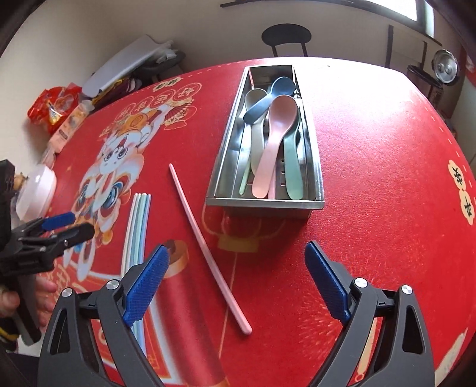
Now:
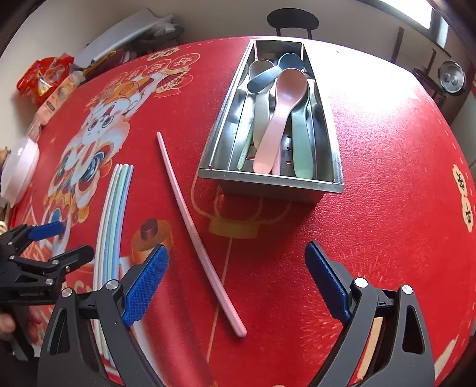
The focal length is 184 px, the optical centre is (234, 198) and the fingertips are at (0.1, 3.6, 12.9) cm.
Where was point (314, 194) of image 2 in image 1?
[302, 212]
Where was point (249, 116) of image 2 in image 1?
[247, 145]
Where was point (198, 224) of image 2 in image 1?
[209, 242]
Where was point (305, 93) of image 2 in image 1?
[296, 118]
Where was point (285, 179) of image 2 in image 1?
[276, 201]
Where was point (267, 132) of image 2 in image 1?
[262, 160]
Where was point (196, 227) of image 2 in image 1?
[207, 244]
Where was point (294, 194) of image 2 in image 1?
[285, 213]
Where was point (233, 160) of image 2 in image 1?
[235, 186]
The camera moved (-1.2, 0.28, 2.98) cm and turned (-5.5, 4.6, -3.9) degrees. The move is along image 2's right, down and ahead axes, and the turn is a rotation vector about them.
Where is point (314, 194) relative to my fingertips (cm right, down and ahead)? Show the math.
Match in image 1: (302, 212)
Lens distortion: small
Corrected for the turn = (302, 212) rotated by (5.5, -4.6, 3.9) degrees = (285, 198)
Parallax in x = 285 - 314 = -29 px
Pixels from centre = 285 - 234 = 51 px
Depth = (focal length * move right - pixels from centre * move ahead) / parallax = (184 * (-1.2) - 51 * 2.98) / (-29) = (-220.8 - 151.98) / (-29) = -372.78 / (-29) = 12.9 cm
Right of the camera ≈ 5.9 cm
Down from the camera ≈ -0.3 cm
From the fingertips = (right, down, depth) - fingertips = (5.9, -0.3, 12.9) - (0.1, 3.6, 12.9) = (5.8, -3.9, 0.0) cm
Would closing now pinch that exact spot? no
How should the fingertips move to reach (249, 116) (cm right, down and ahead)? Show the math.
Match in image 1: (247, 145)
Lens distortion: small
Corrected for the turn = (247, 145) rotated by (5.5, -4.6, 3.9) degrees = (237, 126)
Parallax in x = 237 - 249 = -12 px
Pixels from centre = 237 - 234 = 3 px
Depth = (focal length * move right - pixels from centre * move ahead) / parallax = (184 * (-1.2) - 3 * 2.98) / (-12) = (-220.8 - 8.94) / (-12) = -229.74 / (-12) = 19.1 cm
Right of the camera ≈ 1.6 cm
Down from the camera ≈ -9.1 cm
From the fingertips = (right, down, depth) - fingertips = (1.6, -9.1, 19.1) - (0.1, 3.6, 12.9) = (1.5, -12.7, 6.2) cm
Would closing now pinch that exact spot? no
